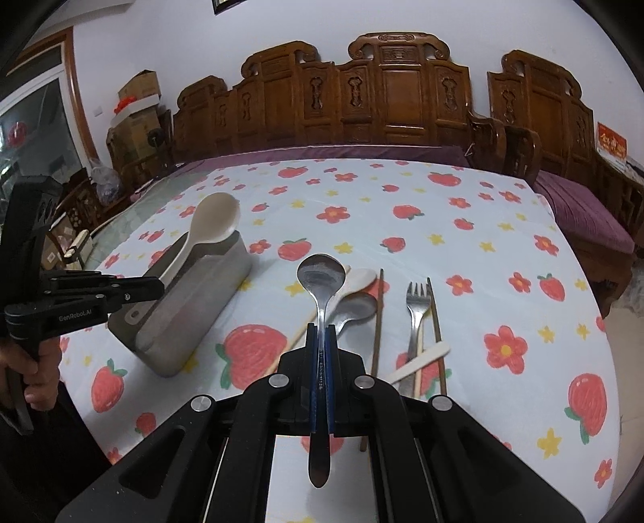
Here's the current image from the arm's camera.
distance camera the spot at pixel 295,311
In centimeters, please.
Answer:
The spot at pixel 295,311 lies at roughly 27.6 centimetres from the camera.
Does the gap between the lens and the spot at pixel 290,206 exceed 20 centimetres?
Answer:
yes
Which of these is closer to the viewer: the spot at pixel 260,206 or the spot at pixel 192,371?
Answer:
In this photo, of the spot at pixel 260,206 and the spot at pixel 192,371, the one closer to the camera is the spot at pixel 192,371.
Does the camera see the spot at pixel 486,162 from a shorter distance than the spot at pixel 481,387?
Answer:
no
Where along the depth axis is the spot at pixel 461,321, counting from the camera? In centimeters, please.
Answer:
Looking through the camera, the spot at pixel 461,321 is about 22.9 centimetres away.
